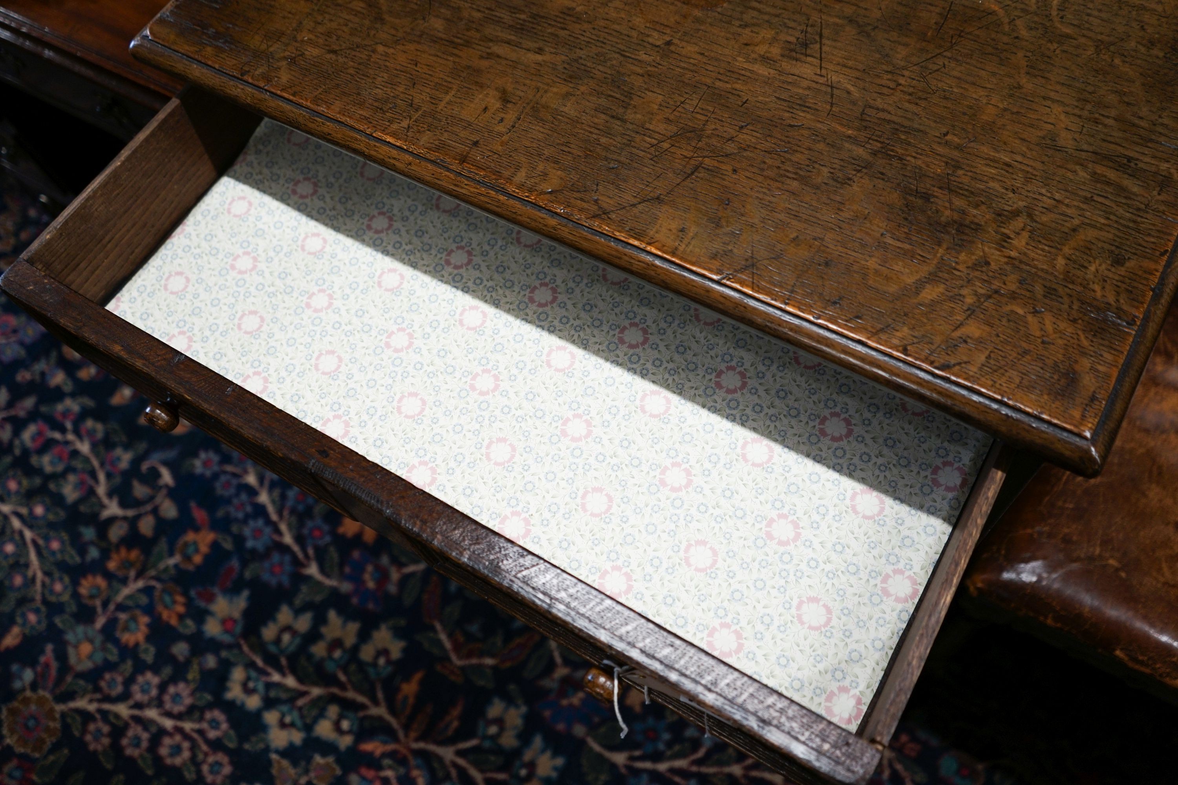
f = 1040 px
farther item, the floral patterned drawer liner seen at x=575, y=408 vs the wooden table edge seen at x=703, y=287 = The floral patterned drawer liner.
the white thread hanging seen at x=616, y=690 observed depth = 69 centimeters.
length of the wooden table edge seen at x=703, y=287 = 67 centimeters.
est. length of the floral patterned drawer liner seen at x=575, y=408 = 61 centimeters.
